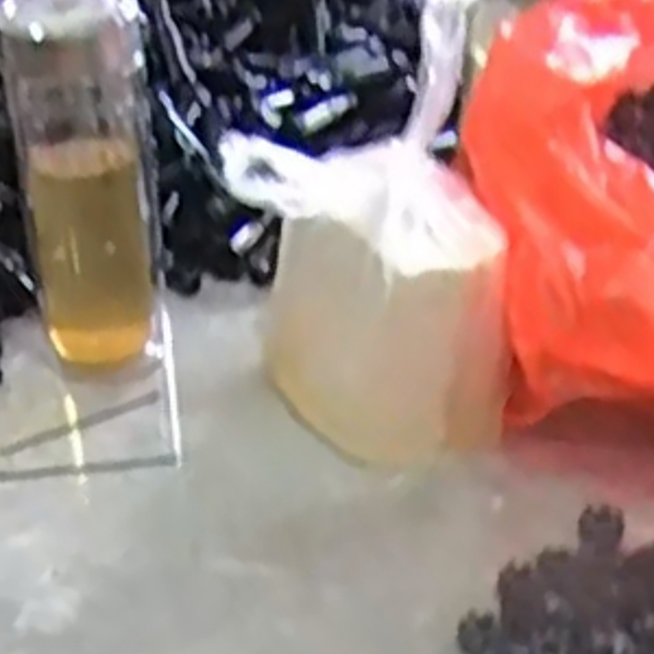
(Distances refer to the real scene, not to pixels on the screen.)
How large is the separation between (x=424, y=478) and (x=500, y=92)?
0.571ft

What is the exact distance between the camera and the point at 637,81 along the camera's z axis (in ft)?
2.522

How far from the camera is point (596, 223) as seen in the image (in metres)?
0.598

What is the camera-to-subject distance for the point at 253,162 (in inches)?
22.12

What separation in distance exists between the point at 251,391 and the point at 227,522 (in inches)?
4.19

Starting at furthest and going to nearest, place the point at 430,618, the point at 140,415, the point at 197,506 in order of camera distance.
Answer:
the point at 140,415 > the point at 197,506 > the point at 430,618

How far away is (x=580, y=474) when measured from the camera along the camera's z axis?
61.9 cm

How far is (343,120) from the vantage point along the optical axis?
850 mm

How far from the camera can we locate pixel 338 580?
1.826ft

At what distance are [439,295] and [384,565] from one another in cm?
11.9

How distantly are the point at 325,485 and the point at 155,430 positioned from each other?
3.64 inches

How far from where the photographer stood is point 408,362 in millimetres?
609

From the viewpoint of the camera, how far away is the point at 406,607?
1.776ft

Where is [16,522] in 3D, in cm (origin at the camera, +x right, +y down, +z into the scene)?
(-13.6, 8.5, 59.1)

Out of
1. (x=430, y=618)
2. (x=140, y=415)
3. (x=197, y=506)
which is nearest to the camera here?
(x=430, y=618)

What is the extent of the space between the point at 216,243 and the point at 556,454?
0.788ft

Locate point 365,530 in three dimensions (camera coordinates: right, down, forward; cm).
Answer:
(1.7, 8.8, 58.7)

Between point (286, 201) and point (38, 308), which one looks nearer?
point (286, 201)

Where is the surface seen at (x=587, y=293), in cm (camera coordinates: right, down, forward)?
(10.5, -1.3, 56.9)

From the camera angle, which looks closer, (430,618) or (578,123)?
(430,618)

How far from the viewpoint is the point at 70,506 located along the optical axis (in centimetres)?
60.2

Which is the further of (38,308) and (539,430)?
(38,308)

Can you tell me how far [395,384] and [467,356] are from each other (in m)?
0.034
